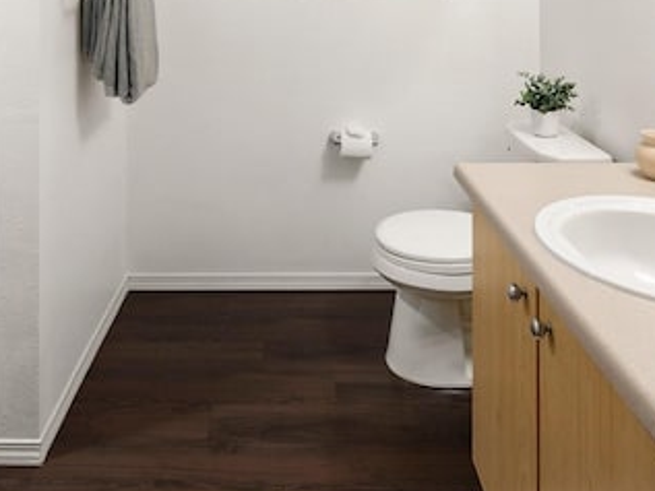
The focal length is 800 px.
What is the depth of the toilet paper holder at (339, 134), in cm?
346.5
